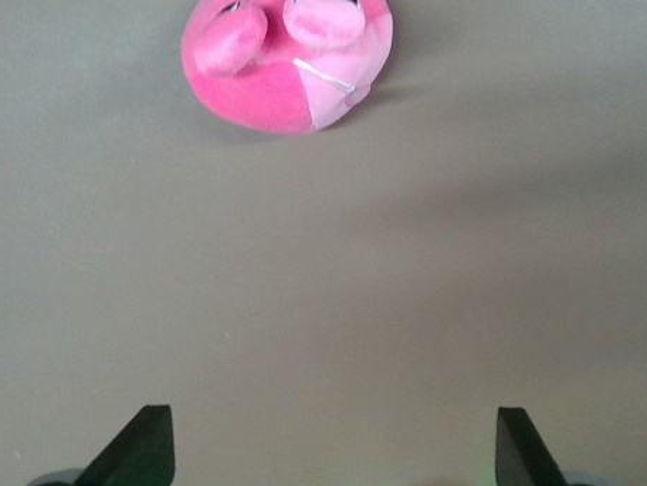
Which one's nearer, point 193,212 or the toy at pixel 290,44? The toy at pixel 290,44
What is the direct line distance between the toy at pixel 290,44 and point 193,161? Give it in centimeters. Approximately 23.4 cm
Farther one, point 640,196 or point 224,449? Point 224,449
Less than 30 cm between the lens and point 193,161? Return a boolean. False
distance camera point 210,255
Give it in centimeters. Approximately 63.6 cm
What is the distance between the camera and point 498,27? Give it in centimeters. Approximately 54.6 cm
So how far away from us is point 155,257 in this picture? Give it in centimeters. Approximately 63.9 cm
